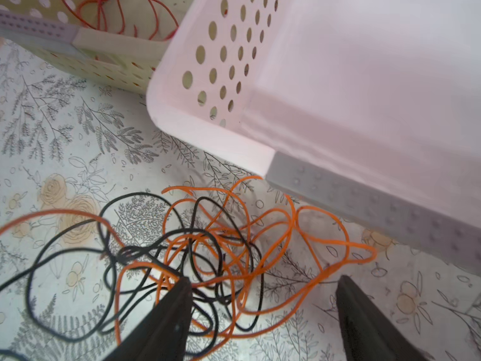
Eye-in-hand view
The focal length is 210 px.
- In an upside-down mirrored copy of this picture, flipped only top to bottom, which half holds the part of the white basket at column 404, row 89: left or right?
[A] left [B] right
- [B] right
- Someone facing the camera is told to glance toward the floral table cover at column 64, row 142. With 12 o'clock straight ahead, should they glance nearer 3 o'clock or 9 o'clock?
[A] 3 o'clock [B] 9 o'clock
- [A] 3 o'clock
